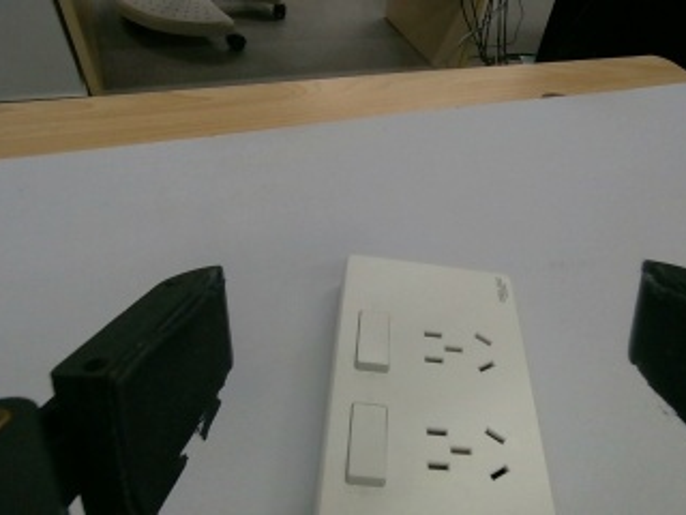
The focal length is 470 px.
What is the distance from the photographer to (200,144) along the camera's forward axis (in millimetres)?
314

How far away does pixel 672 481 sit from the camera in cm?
19.3

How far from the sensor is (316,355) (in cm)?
21.9

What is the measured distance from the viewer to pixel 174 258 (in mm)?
248

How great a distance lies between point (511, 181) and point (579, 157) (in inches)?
3.18

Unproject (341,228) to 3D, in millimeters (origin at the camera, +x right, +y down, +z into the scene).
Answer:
(0, -17, 277)

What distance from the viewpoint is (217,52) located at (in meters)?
1.686

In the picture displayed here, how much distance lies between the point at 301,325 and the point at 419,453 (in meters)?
0.087

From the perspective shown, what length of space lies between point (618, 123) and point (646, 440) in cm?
31.5

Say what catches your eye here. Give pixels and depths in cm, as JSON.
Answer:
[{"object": "strip", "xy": [431, 410], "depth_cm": 18.0}]

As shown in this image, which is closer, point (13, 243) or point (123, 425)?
point (123, 425)

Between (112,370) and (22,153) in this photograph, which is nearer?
(112,370)

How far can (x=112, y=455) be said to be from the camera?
63 millimetres

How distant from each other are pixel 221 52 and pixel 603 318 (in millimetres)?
1731

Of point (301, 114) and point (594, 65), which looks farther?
point (594, 65)

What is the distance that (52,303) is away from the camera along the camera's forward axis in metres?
0.223

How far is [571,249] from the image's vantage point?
0.287 meters

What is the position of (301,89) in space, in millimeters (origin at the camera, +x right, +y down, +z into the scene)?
(-36, -149, 414)
